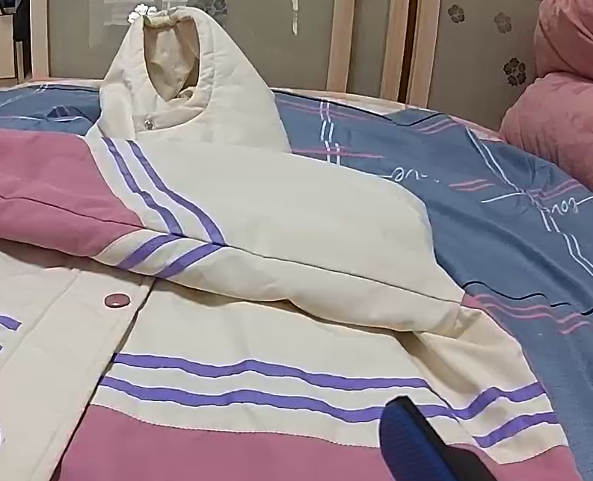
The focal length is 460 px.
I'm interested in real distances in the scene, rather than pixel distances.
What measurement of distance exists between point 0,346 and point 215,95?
0.363 metres

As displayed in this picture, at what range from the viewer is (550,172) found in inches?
26.59

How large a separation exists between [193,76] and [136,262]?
0.346m

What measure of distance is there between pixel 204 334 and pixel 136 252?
0.066 meters

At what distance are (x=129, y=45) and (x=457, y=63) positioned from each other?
91.4 cm

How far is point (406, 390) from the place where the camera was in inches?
8.11

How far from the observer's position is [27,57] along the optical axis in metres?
1.056

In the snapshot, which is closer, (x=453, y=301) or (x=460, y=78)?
(x=453, y=301)

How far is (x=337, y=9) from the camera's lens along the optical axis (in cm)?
103.6

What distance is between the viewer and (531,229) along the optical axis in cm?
50.7

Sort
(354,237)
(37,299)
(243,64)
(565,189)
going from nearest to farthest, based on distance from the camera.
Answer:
1. (37,299)
2. (354,237)
3. (243,64)
4. (565,189)

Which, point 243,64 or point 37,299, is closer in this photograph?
point 37,299

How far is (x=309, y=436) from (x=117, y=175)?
0.269 meters

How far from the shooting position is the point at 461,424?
195mm

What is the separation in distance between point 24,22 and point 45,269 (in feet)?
3.661

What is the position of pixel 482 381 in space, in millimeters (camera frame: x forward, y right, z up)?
(215, 99, -69)

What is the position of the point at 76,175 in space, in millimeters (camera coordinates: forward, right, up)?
(336, -173, 55)

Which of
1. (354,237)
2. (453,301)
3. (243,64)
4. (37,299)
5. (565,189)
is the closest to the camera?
(37,299)

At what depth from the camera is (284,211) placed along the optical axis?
0.309m

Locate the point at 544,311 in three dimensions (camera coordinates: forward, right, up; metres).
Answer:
(0.335, 0.206, -0.053)

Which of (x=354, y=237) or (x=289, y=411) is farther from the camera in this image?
(x=354, y=237)

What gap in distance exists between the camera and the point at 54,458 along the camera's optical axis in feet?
0.472

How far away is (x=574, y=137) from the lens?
0.710 metres
